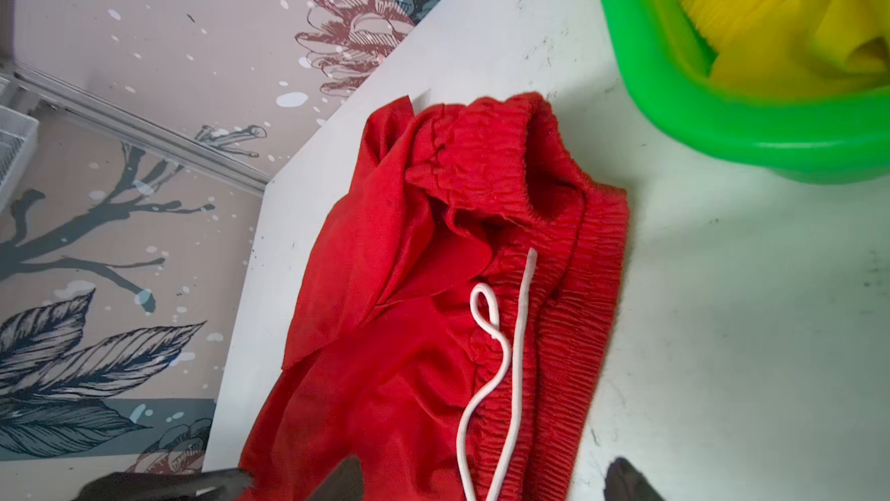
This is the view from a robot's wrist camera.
In the gripper's frame of reference, is the green basket at (789,127) up or down from the jaws' axis, and how much (inches)? Round it. Digits only. Use signs: + is down. -> -3
Sideways, where's the green basket at (789,127) compared to the fingertips (inches)? Round it. Digits only. Positive means right. -> 3
Quick one: depth of the gathered waistband at (573,316) (inches)? Round it. Digits only. -> 8
